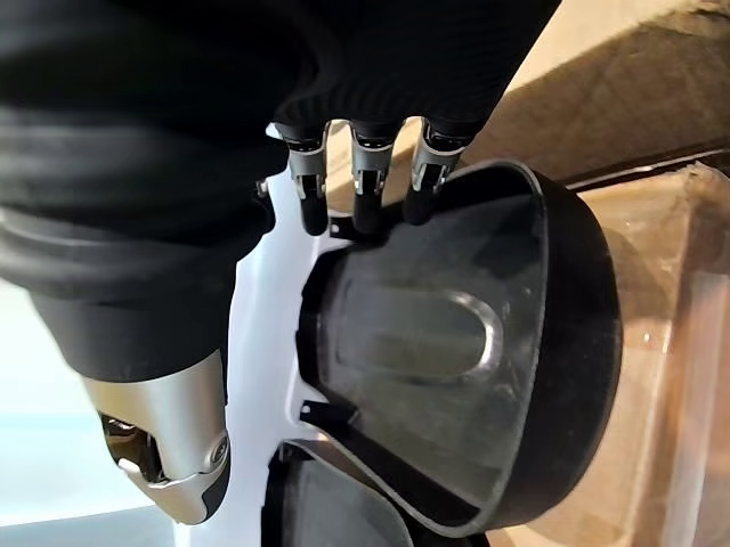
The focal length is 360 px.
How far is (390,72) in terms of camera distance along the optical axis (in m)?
0.069

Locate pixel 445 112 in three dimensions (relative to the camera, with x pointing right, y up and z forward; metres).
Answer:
(0.024, 0.043, 0.087)

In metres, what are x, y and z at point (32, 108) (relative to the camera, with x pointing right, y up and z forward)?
(-0.035, 0.020, 0.040)

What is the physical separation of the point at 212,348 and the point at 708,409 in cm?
16.8

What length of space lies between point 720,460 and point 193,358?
181 mm

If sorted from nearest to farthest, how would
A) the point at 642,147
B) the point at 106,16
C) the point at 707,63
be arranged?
the point at 106,16, the point at 707,63, the point at 642,147

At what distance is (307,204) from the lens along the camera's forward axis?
17.3 centimetres

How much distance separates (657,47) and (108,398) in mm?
174

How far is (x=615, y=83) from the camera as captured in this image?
127 mm

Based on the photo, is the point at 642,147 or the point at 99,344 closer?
the point at 99,344

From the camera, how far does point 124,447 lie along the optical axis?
0.076m

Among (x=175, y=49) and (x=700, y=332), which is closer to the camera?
(x=175, y=49)

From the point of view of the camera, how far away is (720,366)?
12.7 centimetres

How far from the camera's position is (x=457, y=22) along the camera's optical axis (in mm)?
60

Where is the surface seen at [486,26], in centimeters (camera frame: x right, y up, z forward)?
(2.4, 4.6, 6.2)

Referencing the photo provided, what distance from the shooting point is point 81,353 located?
0.201 ft

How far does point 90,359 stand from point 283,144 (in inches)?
1.96

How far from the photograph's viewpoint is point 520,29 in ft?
0.212

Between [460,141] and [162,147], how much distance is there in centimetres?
10.5

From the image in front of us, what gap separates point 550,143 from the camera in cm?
17.0

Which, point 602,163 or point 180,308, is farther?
point 602,163

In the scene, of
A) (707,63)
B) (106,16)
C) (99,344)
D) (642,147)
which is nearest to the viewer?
(106,16)

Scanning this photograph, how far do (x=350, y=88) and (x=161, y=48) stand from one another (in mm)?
41
